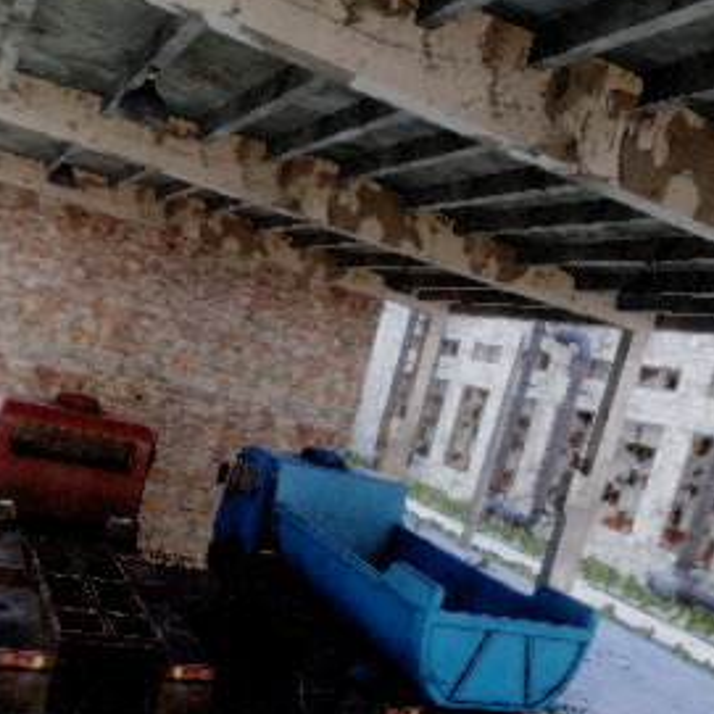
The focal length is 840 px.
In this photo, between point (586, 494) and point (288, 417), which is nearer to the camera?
point (586, 494)

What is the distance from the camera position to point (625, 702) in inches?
727

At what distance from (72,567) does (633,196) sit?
9.90 meters

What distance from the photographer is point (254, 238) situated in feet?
64.6

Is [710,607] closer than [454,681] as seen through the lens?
No

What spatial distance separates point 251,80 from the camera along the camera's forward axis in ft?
31.8

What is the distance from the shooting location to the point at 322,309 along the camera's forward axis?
2138 cm

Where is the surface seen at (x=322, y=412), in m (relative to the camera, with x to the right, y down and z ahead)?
(-0.92, 1.57, 21.59)

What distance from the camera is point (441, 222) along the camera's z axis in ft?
44.9

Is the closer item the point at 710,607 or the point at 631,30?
the point at 631,30

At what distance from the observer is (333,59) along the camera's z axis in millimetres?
6319

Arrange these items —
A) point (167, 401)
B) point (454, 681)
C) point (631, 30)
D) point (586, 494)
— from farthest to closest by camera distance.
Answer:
1. point (167, 401)
2. point (586, 494)
3. point (454, 681)
4. point (631, 30)

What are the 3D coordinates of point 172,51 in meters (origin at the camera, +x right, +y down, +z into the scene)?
(-1.69, -2.65, 8.17)

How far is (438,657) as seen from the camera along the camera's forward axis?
1052cm

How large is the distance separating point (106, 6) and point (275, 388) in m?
13.4

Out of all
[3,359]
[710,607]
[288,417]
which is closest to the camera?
[3,359]

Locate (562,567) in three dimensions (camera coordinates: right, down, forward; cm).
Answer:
(380, 401, 1543)

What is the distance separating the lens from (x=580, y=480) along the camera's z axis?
1541cm

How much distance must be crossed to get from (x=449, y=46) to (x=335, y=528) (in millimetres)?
10880

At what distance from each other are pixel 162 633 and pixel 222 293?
410 inches

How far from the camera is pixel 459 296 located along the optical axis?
19864 millimetres

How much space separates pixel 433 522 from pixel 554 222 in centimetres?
2752

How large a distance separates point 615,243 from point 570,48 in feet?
20.4
